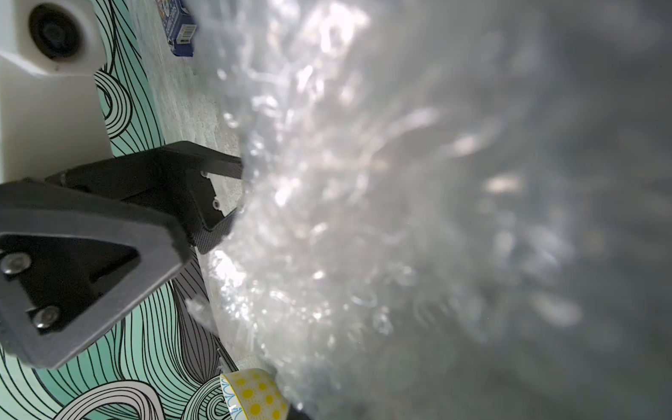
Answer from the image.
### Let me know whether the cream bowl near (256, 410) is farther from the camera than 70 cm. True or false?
False

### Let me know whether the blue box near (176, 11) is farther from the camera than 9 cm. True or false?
True

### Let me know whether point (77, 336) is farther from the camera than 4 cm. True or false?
True

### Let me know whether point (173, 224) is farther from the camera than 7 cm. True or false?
True

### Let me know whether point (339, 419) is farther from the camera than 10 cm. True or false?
False

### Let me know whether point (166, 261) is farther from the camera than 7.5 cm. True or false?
True

